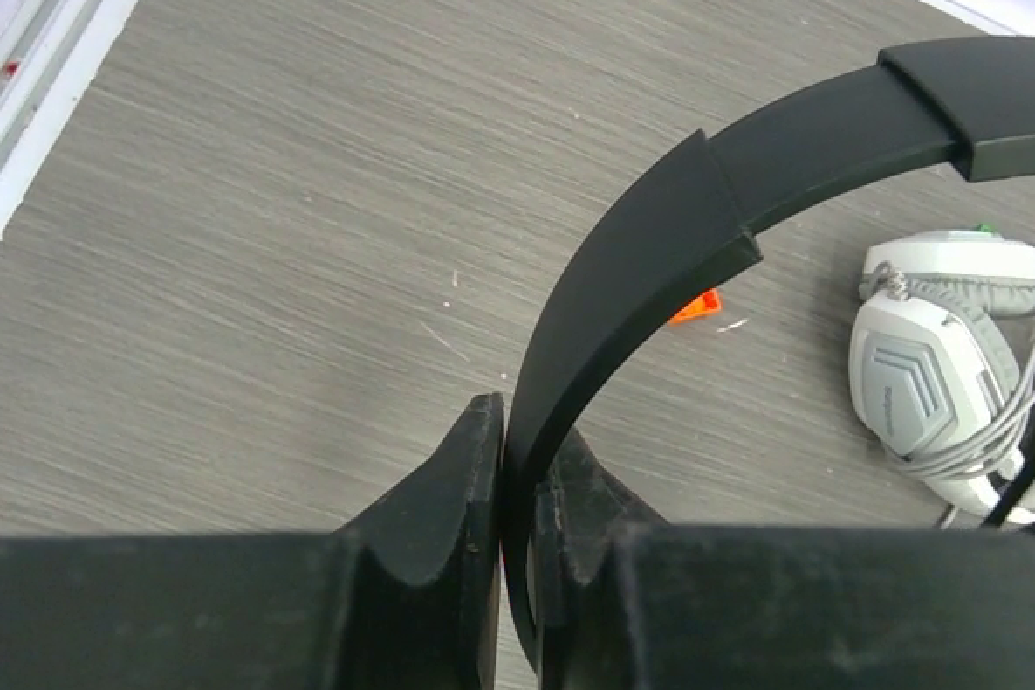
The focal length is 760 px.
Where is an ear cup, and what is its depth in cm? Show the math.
Pixel: (936, 292)
Edges: (928, 281), (1018, 383)
Size in pixels = √((1018 - 928)² + (383 - 281)²) = 136 px
Real size ≈ 7.4 cm
Depth = focal length × real size / size in pixels = 760 × 7.4 / 136 = 41.4 cm
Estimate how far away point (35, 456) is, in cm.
39.3
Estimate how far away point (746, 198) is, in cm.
9.2
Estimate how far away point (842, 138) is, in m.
0.09
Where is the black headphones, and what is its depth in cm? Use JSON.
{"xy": [1002, 107], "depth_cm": 8.6}
